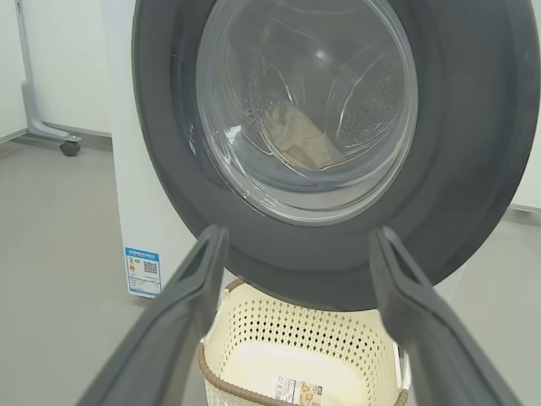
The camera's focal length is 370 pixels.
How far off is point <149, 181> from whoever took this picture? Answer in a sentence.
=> Its depth is about 61.2 cm.
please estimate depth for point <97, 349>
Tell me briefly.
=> Somewhere near 66.9 cm.
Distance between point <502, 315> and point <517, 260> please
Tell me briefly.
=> roughly 28.8 cm
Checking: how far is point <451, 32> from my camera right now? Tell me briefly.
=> 27.6 cm or so.
